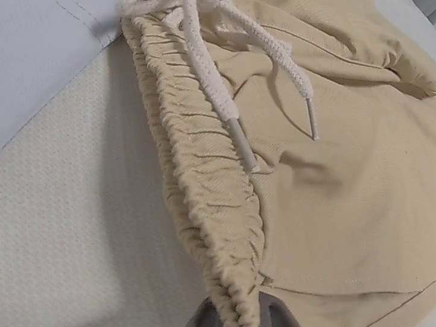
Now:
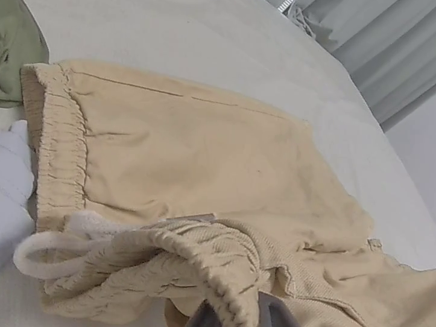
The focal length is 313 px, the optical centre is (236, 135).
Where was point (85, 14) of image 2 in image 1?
out of view
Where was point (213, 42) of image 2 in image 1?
out of view
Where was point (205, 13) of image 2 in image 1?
out of view
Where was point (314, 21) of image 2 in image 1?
out of view
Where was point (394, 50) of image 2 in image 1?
out of view
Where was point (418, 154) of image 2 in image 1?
out of view
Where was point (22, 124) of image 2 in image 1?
out of view
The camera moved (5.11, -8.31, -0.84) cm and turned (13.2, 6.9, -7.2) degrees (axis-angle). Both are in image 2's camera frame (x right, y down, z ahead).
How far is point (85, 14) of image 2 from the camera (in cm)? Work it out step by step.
In image 1: out of view, so can't triangulate
Depth by eye ≈ 31.9 cm
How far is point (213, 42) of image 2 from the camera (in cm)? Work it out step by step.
In image 1: out of view, so can't triangulate
Depth by eye ≈ 52.7 cm
